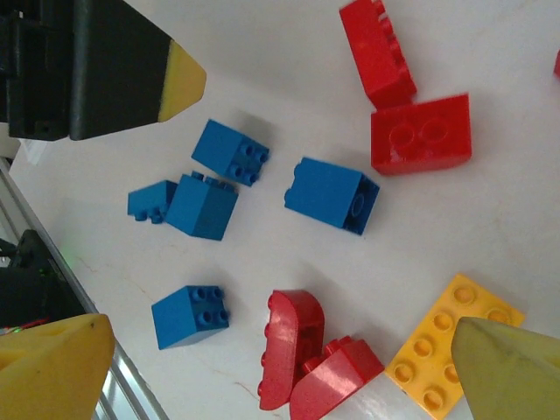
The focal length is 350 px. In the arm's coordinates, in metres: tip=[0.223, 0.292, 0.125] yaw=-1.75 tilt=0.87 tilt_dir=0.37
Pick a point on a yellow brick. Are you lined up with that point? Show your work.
Yellow brick: pixel (423, 367)
Where the gripper would land, going straight down: (390, 315)
Offset right in the image ≈ 0.016 m
Offset up in the image ≈ -0.023 m
Image right, in the arm's axes = (cos(yaw), sin(yaw)) = (cos(-1.75), sin(-1.75)) = (-0.178, -0.984)
Image up, in the arm's axes = (-sin(yaw), cos(yaw)) = (0.984, -0.178)
Move = offset right × image right + offset up × image up = 0.016 × (-0.178, -0.984) + (-0.023) × (0.984, -0.178) = (-0.025, -0.012) m
Target = tip + move = (0.223, 0.292) + (-0.025, -0.012) = (0.198, 0.280) m
Length of the move = √((-0.025)² + (-0.012)²) = 0.028 m
Lined up (within 0.02 m)? 0.028 ≥ 0.02, so no
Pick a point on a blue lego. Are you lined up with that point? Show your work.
Blue lego: pixel (335, 194)
Where the gripper would land, going straight down: (390, 315)
Offset right in the image ≈ -0.016 m
Offset up in the image ≈ 0.062 m
Image right, in the arm's axes = (cos(yaw), sin(yaw)) = (cos(-1.75), sin(-1.75)) = (-0.178, -0.984)
Image up, in the arm's axes = (-sin(yaw), cos(yaw)) = (0.984, -0.178)
Move = offset right × image right + offset up × image up = -0.016 × (-0.178, -0.984) + 0.062 × (0.984, -0.178) = (0.064, 0.005) m
Target = tip + move = (0.223, 0.292) + (0.064, 0.005) = (0.287, 0.297) m
Length of the move = √(0.064² + 0.005²) = 0.064 m
Lined up (within 0.02 m)? 0.064 ≥ 0.02, so no
